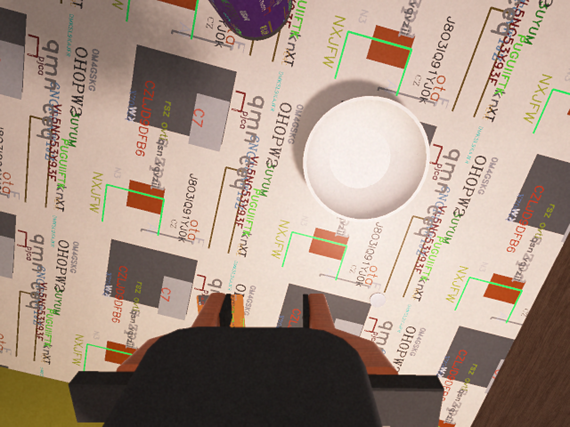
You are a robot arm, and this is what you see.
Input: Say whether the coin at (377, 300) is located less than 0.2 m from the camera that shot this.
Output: no
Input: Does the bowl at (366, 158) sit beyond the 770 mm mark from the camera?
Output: no
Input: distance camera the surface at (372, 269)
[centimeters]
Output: About 38.5 cm from the camera.
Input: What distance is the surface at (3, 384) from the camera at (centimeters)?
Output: Roughly 57.2 cm from the viewpoint.
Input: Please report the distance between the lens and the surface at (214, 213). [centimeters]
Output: About 37.3 cm.
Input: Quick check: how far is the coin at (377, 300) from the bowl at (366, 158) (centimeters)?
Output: Roughly 16.1 cm.
